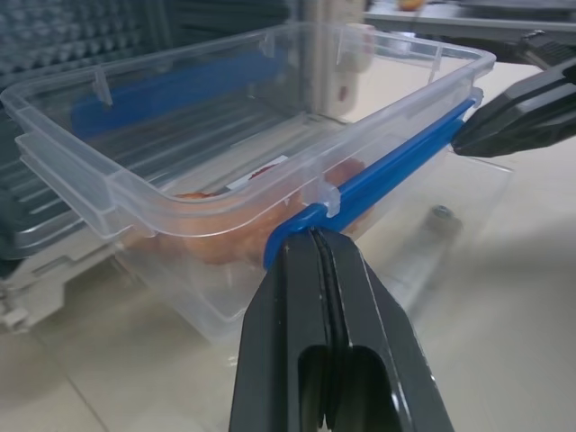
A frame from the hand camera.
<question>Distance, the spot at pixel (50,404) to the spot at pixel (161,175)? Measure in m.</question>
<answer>0.145 m</answer>
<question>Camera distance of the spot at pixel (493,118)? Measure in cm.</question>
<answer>16.5 cm</answer>
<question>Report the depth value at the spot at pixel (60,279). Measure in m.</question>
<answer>0.162 m</answer>
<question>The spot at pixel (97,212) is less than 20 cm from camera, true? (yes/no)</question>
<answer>yes</answer>
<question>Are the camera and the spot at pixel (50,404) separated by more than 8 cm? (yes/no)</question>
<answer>yes</answer>
